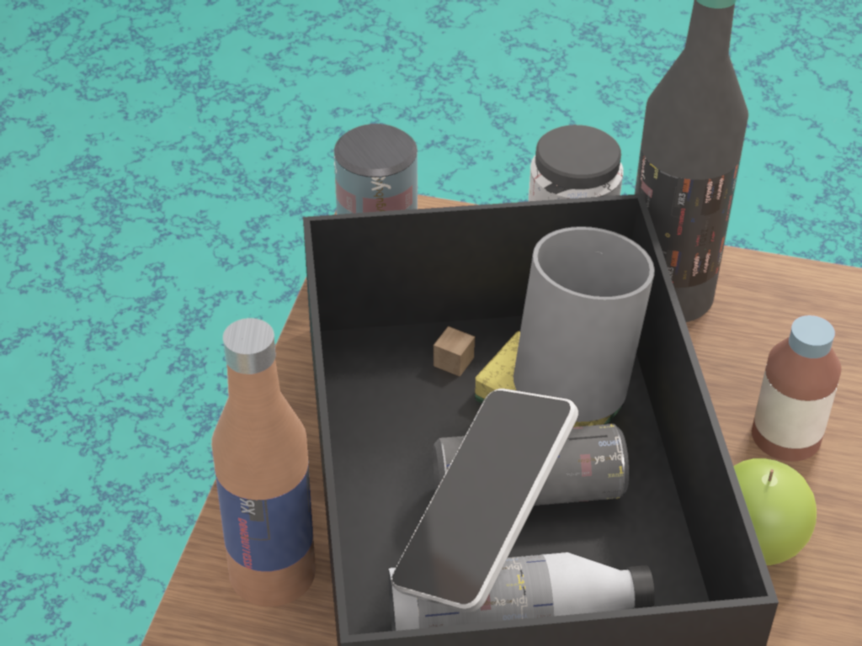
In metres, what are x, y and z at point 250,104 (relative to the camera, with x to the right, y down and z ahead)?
(-0.334, -0.404, 2.889)

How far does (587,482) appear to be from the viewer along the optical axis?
109.5 centimetres

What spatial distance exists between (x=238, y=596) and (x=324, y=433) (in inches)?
5.57

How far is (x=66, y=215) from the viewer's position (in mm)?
2660

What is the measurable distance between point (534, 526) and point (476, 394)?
0.423 feet

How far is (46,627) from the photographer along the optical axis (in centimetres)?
206.6

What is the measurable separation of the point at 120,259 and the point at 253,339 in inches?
67.49

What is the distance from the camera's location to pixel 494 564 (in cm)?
96.4

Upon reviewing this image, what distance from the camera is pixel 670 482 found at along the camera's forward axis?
3.746 ft

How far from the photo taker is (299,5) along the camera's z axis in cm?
312.6

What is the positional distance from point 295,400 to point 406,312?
0.12 m

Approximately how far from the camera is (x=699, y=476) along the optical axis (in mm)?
1069

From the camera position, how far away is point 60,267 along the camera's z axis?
2.57 meters

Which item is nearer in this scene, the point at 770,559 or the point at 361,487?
the point at 770,559

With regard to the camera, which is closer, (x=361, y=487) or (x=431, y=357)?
(x=361, y=487)

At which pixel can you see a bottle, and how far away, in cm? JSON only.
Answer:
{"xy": [797, 391], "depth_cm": 111.0}

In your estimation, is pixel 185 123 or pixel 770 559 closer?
pixel 770 559

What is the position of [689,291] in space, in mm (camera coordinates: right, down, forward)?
(206, -25, 1241)
